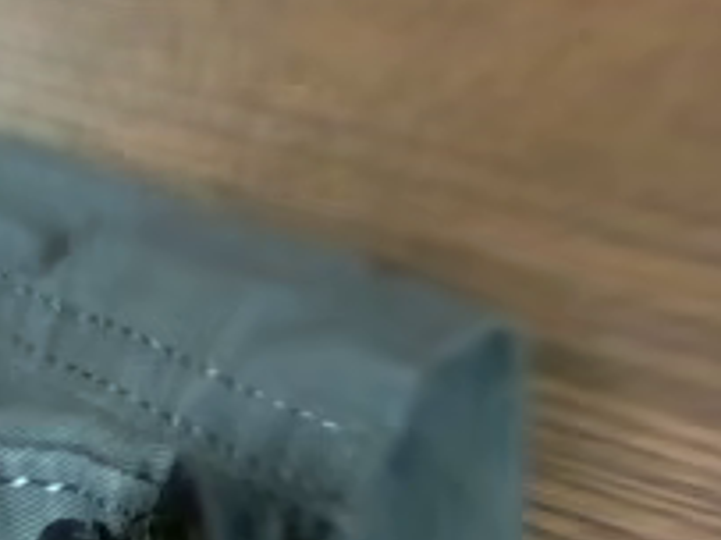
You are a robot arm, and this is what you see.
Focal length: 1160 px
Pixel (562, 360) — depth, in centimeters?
about 15.9 cm
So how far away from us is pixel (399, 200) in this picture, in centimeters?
about 16.0 cm
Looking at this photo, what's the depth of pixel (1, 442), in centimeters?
about 15.1 cm
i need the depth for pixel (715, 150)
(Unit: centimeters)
about 15.9 cm
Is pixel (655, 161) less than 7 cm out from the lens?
nope
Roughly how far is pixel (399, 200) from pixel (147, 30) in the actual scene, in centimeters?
about 4.3 cm
